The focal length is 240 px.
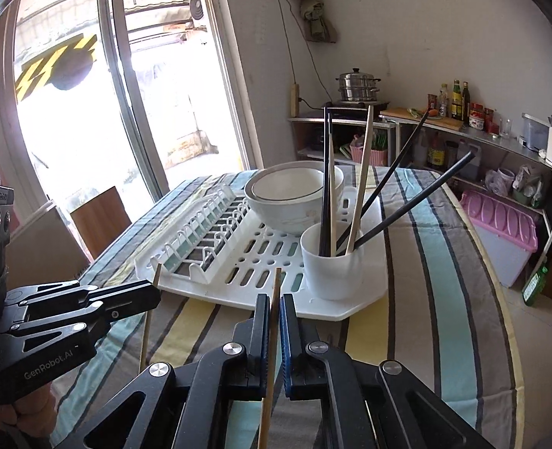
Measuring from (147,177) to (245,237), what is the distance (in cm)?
105.6

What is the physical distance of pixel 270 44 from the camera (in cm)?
119.6

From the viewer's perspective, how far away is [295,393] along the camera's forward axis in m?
0.063

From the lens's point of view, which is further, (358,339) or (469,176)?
(469,176)

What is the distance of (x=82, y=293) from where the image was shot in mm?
122

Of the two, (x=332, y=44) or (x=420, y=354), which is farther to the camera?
(x=332, y=44)

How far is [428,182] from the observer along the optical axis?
17.82 inches

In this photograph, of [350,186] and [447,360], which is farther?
[350,186]

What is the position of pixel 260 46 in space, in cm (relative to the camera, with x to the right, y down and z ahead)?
(-8.9, -111.6, 117.2)

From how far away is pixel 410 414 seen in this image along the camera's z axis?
0.041m

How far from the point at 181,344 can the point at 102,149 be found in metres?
1.208

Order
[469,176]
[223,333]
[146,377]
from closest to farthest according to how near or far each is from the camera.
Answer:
[146,377] < [223,333] < [469,176]

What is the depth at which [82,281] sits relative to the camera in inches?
14.34

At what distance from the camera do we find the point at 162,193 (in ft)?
4.026

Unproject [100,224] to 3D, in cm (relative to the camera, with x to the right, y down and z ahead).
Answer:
(-88.3, -2.0, 95.4)

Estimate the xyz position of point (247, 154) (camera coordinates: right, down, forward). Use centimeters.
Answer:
(-18.5, -46.6, 152.9)

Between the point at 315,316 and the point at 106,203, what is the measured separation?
117.4 cm

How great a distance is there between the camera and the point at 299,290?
269 millimetres

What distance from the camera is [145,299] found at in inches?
5.32

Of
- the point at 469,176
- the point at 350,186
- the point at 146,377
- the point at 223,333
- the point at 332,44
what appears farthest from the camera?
the point at 332,44

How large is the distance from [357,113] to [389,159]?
31.7 centimetres

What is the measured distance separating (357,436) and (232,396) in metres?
0.043

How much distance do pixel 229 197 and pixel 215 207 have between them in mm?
49
